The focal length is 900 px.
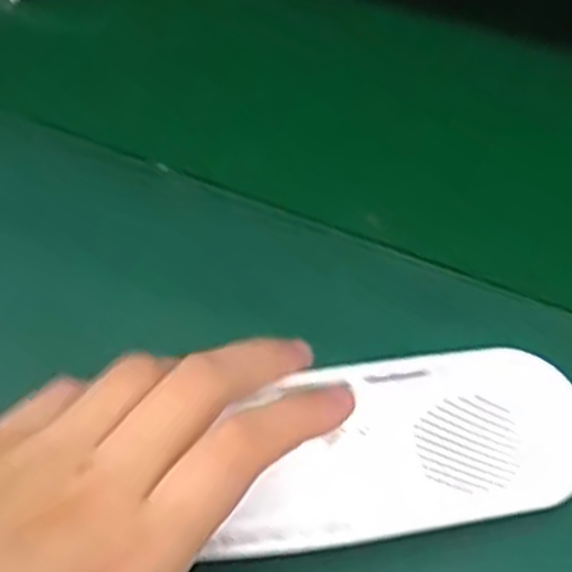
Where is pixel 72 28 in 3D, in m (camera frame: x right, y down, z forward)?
(-0.130, -0.157, 0.561)

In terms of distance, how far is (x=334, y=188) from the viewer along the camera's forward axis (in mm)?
751

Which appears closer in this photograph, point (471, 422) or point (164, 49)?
point (471, 422)

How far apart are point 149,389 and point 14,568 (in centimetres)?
5.9

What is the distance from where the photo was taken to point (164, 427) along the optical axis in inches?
9.50

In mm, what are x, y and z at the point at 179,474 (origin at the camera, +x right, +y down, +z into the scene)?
(-27, 49, 232)

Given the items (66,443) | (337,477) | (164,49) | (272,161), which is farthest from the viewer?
(272,161)

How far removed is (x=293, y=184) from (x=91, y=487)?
0.52 meters

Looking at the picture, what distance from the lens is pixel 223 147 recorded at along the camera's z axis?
0.69m

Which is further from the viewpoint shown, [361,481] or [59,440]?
[361,481]

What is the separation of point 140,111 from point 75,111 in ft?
0.18

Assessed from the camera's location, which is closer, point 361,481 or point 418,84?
point 361,481

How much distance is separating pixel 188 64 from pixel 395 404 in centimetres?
41.5

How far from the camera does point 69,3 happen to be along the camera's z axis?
0.55 meters

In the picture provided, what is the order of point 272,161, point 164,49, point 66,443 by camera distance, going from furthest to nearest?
point 272,161 > point 164,49 > point 66,443

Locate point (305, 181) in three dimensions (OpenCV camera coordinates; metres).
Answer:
(0.016, -0.084, 0.735)

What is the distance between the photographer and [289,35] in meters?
0.69

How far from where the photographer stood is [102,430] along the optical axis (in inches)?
9.45

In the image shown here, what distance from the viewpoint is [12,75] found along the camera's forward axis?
0.54 meters

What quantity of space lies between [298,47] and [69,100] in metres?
0.20

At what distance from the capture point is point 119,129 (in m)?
0.62

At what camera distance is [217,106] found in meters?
0.68

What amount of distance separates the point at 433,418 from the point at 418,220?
489 mm
